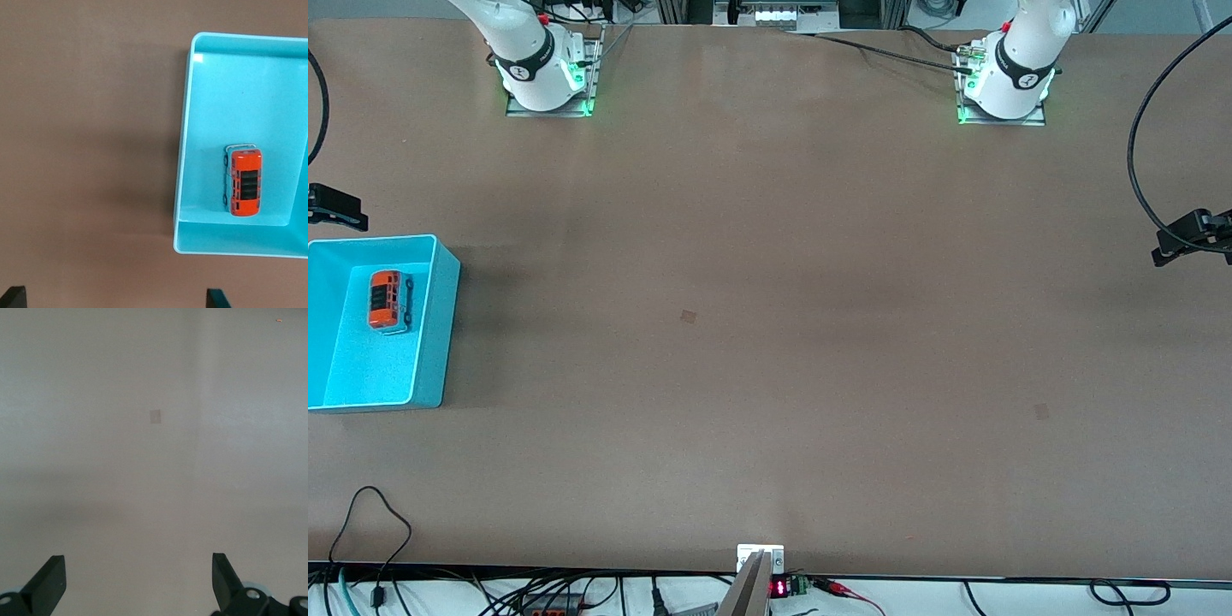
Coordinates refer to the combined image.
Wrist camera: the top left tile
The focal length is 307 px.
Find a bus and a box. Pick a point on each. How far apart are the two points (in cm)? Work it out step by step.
Bus: at (244, 182), depth ≈ 49.0 cm
Box: at (280, 97), depth ≈ 50.6 cm
Difference across the image ≈ 15.7 cm
Depth difference = 50.6 - 49.0 = 1.6 cm
Distance = √(difference across the image² + depth difference²) = √(15.7² + 1.6²) = 15.8 cm
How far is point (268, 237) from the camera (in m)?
0.532
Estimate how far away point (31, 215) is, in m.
0.567
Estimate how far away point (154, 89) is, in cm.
50.3
